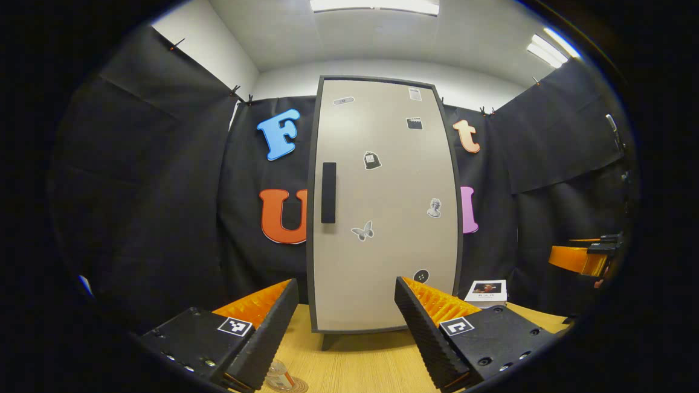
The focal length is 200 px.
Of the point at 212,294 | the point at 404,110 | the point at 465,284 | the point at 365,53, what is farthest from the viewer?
the point at 365,53

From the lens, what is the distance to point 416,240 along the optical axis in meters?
0.421

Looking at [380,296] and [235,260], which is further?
[235,260]

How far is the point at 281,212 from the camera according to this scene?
0.859m

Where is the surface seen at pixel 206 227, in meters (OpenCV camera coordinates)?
(-0.682, 0.168, 0.732)

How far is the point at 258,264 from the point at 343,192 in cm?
68.3

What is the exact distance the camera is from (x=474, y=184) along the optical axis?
0.941 metres

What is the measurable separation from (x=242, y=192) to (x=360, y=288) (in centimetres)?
77.3

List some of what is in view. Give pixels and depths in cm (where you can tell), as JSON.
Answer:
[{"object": "coaster", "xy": [290, 388]}, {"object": "wooden table", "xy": [359, 369]}, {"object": "cabinet door", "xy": [383, 206], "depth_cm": 43.1}]

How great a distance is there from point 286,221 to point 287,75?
5.455ft

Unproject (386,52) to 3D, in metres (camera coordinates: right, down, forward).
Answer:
(0.367, -1.649, 1.411)

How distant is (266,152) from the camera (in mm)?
941

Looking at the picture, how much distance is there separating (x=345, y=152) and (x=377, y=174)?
96mm

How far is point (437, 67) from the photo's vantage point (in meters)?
1.356

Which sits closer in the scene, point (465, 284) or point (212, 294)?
point (212, 294)

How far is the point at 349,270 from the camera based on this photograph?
40.1 cm

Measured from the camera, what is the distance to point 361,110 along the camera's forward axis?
0.473 meters

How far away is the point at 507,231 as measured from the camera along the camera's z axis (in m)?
0.845
